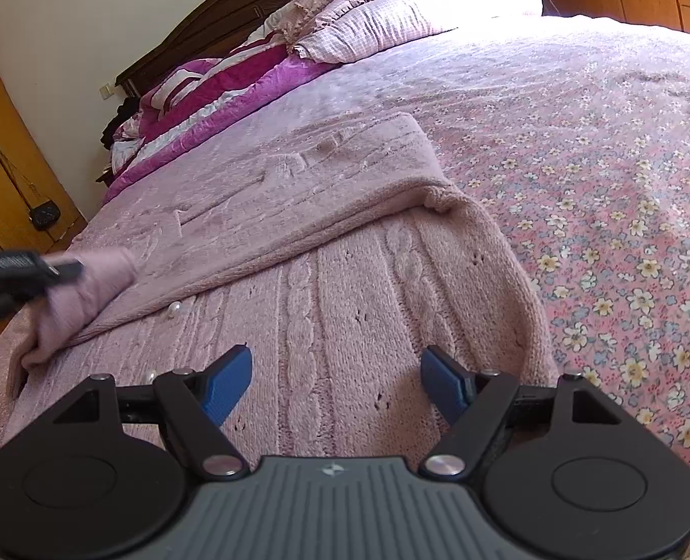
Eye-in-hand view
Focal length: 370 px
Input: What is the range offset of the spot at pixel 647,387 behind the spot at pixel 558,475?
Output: About 52 millimetres
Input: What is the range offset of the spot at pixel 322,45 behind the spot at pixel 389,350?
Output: About 875 millimetres
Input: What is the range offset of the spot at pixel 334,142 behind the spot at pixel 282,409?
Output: About 207 millimetres
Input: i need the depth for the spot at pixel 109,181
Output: About 1852 millimetres
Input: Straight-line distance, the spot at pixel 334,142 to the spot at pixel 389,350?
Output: About 271 millimetres
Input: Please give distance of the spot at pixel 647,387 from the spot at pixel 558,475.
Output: About 92 millimetres
